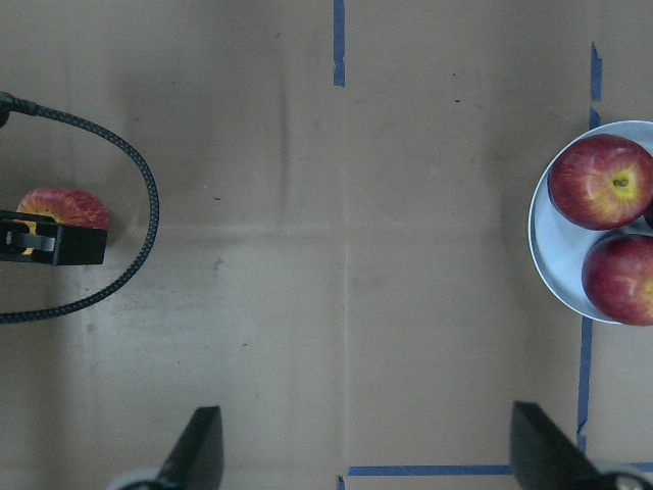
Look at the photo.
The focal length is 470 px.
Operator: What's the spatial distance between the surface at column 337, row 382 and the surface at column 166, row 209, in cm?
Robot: About 23 cm, straight-line.
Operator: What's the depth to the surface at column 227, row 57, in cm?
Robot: 43 cm, roughly.
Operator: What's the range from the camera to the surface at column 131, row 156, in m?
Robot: The depth is 0.43 m.
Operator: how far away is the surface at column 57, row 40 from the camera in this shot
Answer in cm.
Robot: Approximately 43 cm.
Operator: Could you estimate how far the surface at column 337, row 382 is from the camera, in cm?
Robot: Around 46 cm.
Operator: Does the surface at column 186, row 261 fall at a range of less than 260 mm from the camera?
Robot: No
